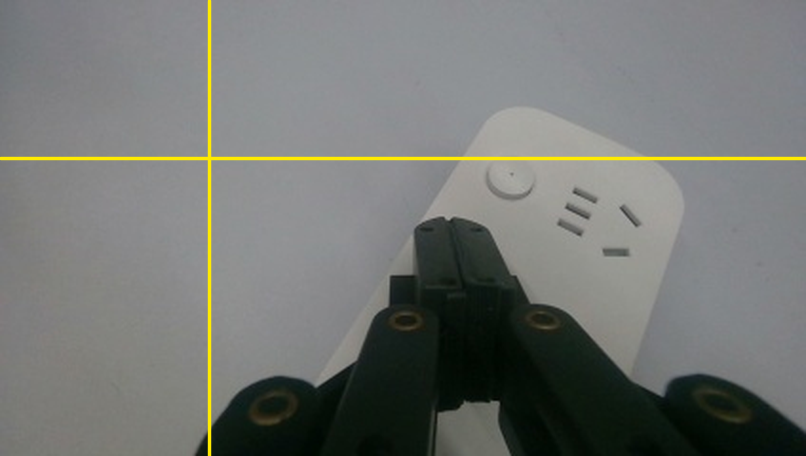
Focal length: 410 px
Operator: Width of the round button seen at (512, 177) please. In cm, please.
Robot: 1.5
